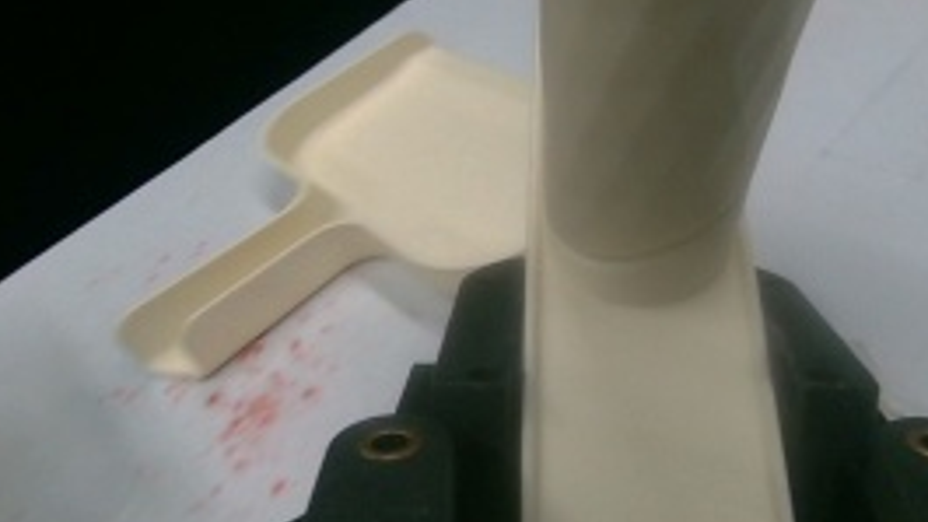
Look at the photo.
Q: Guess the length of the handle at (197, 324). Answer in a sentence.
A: The physical length of the handle at (197, 324) comes to roughly 8.6 cm.
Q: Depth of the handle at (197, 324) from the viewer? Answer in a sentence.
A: The camera is separated from the handle at (197, 324) by 24.4 cm.
